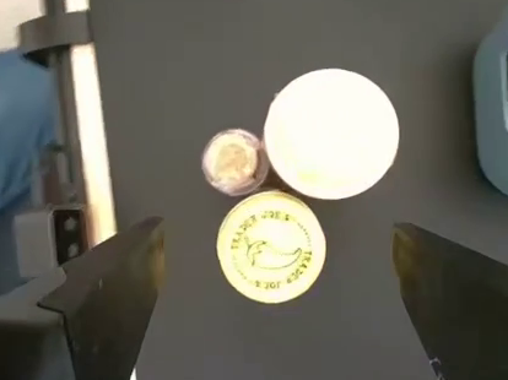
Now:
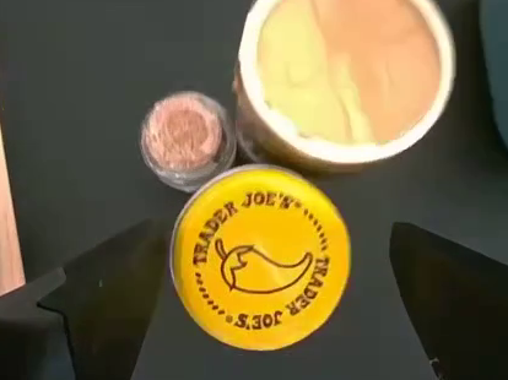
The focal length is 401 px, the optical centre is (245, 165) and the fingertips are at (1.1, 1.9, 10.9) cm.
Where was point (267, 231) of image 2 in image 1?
[275, 233]
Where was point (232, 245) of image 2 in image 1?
[254, 240]
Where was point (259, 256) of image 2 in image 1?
[269, 248]
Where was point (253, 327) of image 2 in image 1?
[263, 288]
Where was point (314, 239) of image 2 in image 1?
[303, 240]
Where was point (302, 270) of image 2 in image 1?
[295, 257]
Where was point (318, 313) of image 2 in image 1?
[303, 283]
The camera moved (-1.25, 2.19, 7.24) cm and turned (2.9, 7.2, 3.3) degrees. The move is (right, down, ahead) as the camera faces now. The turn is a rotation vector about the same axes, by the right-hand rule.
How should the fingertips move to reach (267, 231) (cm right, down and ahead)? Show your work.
Match in image 1: (275, 233)
Lens distortion: small
Corrected for the turn = (275, 233) rotated by (-2.9, -7.2, -3.3) degrees = (229, 254)
Disparity in x = 229 - 267 = -38 px
Pixels from centre = 229 - 245 = -16 px
Depth = (focal length * move right - pixels from centre * move ahead) / disparity = (401 * (-1.25) - (-16) * 7.24) / (-38) = (-501.25 - (-115.84)) / (-38) = -385.41 / (-38) = 10.1 cm
Right of the camera = (x - centre x) * depth / focal length = (267 - 245) * 10.1 / 401 = 0.6 cm
Down from the camera = (y - centre y) * depth / focal length = (231 - 165) * 10.1 / 401 = 1.7 cm
From the fingertips = (right, down, depth) - fingertips = (0.6, 1.7, 10.1) - (1.1, 1.9, 10.9) = (-0.5, -0.2, -0.8) cm
Would the fingertips close on that exact spot? yes
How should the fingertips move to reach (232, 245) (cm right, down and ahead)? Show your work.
Match in image 1: (254, 240)
Lens distortion: small
Corrected for the turn = (254, 240) rotated by (-2.9, -7.2, -3.3) degrees = (208, 262)
Disparity in x = 208 - 232 = -24 px
Pixels from centre = 208 - 245 = -37 px
Depth = (focal length * move right - pixels from centre * move ahead) / disparity = (401 * (-1.25) - (-37) * 7.24) / (-24) = (-501.25 - (-267.88)) / (-24) = -233.37 / (-24) = 9.7 cm
Right of the camera = (x - centre x) * depth / focal length = (232 - 245) * 9.7 / 401 = -0.3 cm
Down from the camera = (y - centre y) * depth / focal length = (245 - 165) * 9.7 / 401 = 1.9 cm
From the fingertips = (right, down, depth) - fingertips = (-0.3, 1.9, 9.7) - (1.1, 1.9, 10.9) = (-1.4, 0.0, -1.2) cm
Would the fingertips close on that exact spot? yes
